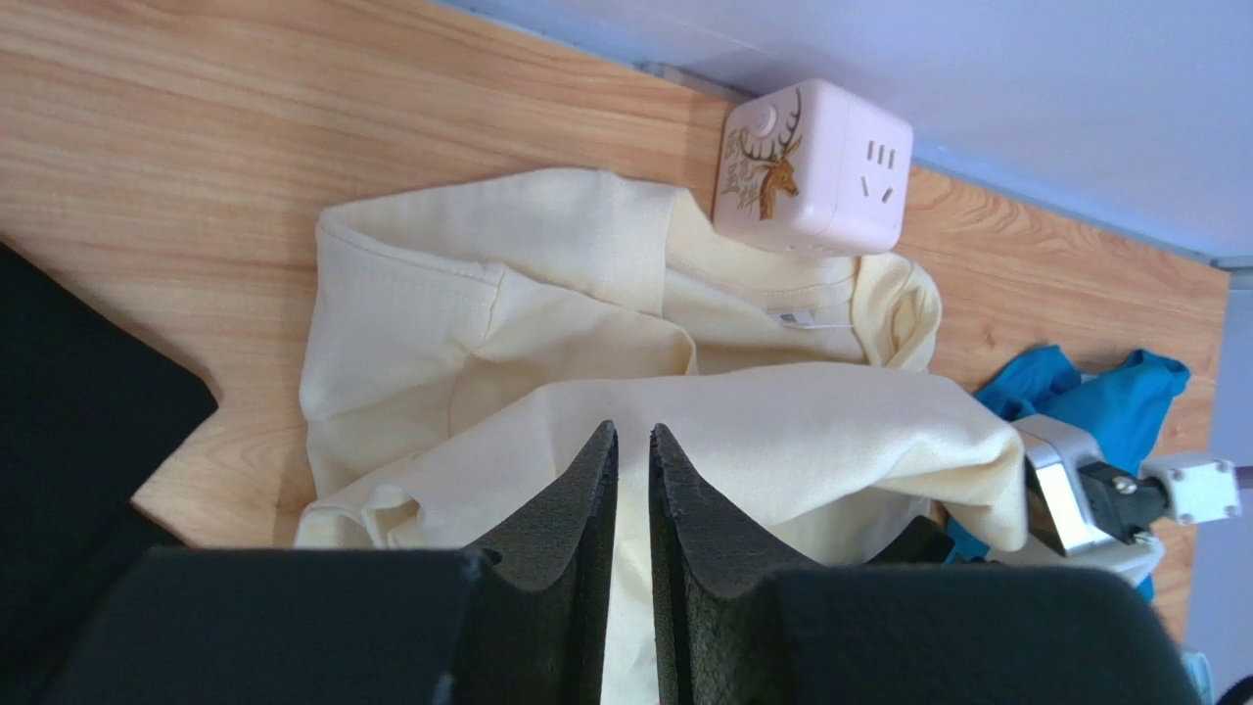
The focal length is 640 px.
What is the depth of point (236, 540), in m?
0.193
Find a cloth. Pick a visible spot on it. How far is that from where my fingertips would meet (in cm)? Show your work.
Where the fingertips would meet: at (632, 440), depth ~ 14.9 cm
Cloth: at (541, 306), depth ~ 22.7 cm
Forward = object depth - fingertip depth = 22.7 - 14.9 = 7.8 cm
Right of the fingertips ~ -3.3 cm
Down from the fingertips ~ -3.8 cm
Straight-line distance = sqrt(forward**2 + right**2 + down**2) = sqrt(7.8**2 + (-3.3)**2 + (-3.8)**2) = 9.3 cm
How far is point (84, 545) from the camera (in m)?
0.169
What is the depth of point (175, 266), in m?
0.180
